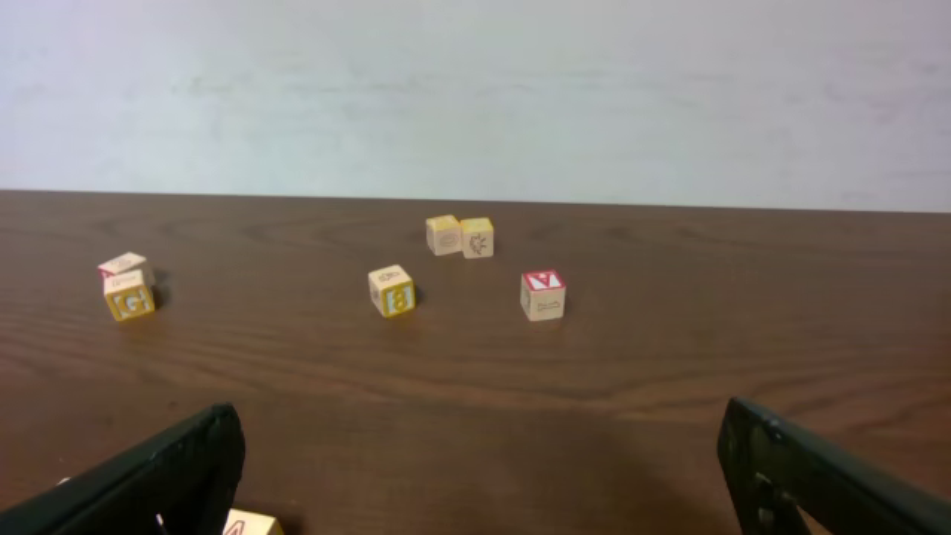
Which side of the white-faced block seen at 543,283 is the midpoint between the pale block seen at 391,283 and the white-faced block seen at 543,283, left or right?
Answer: left
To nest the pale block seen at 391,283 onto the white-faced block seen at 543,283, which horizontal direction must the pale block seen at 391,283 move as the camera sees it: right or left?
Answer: right
